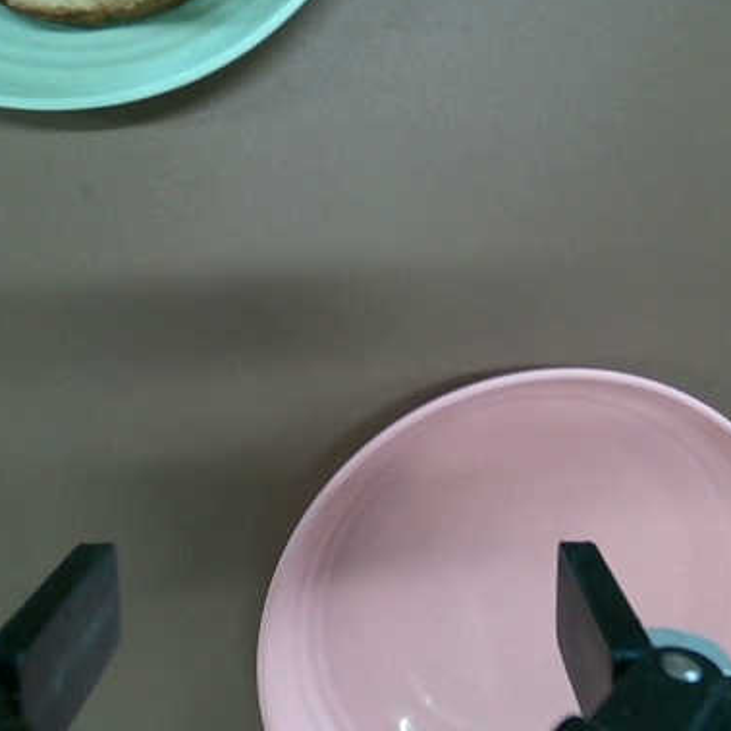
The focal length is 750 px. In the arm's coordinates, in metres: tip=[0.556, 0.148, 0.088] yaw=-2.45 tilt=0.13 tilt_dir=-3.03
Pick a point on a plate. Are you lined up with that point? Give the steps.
Plate: pixel (411, 595)
Going straight down, the gripper lands at: (326, 416)
Error right in the picture ≈ 0.028 m
Error up in the picture ≈ -0.067 m
Picture right, in the arm's axes = (cos(yaw), sin(yaw)) = (cos(-2.45), sin(-2.45)) = (-0.770, -0.638)
Picture up, in the arm's axes = (-sin(yaw), cos(yaw)) = (0.638, -0.770)
Move = error right · picture right + error up · picture up = 0.028 · (-0.770, -0.638) + (-0.067) · (0.638, -0.770) = (-0.064, 0.034) m
Target = tip + move = (0.556, 0.148) + (-0.064, 0.034) = (0.492, 0.182) m
Length of the move = √((-0.064)² + 0.034²) = 0.072 m
Lined up (within 0.02 m)? 0.072 ≥ 0.02, so no
